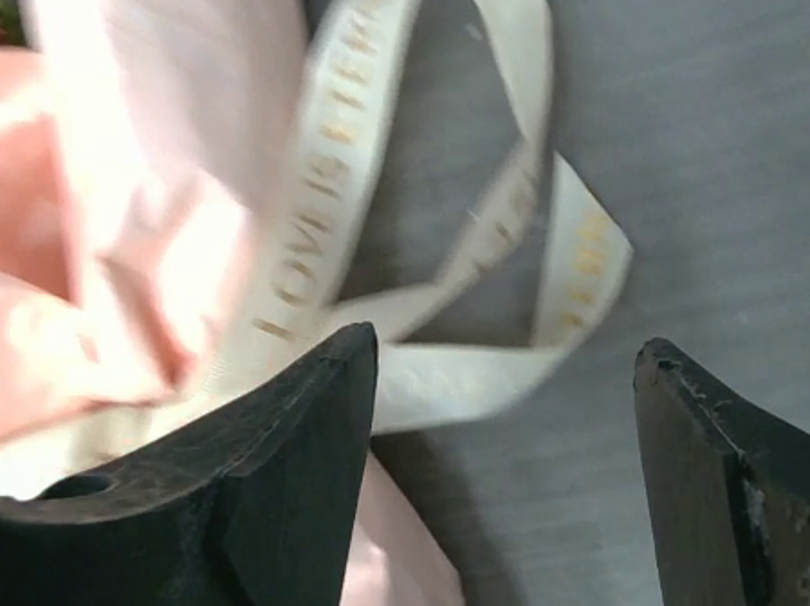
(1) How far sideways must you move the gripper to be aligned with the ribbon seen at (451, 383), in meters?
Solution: 0.016 to the left
